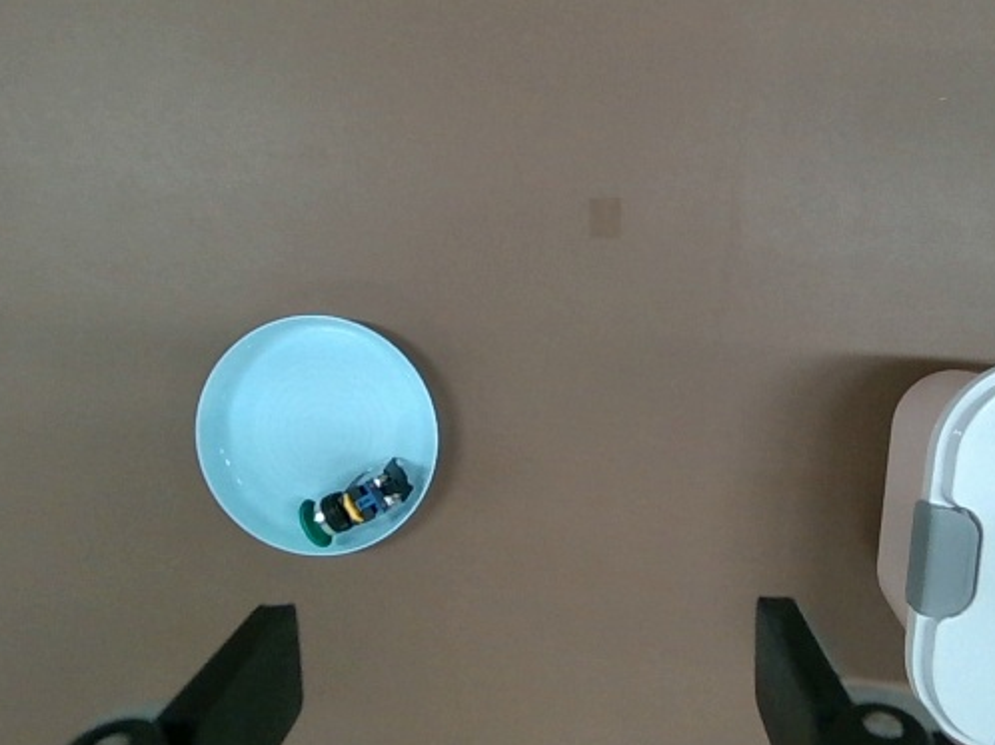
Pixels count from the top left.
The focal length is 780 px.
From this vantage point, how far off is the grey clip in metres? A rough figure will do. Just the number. 0.44
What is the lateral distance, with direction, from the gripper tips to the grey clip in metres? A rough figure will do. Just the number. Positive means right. 0.22
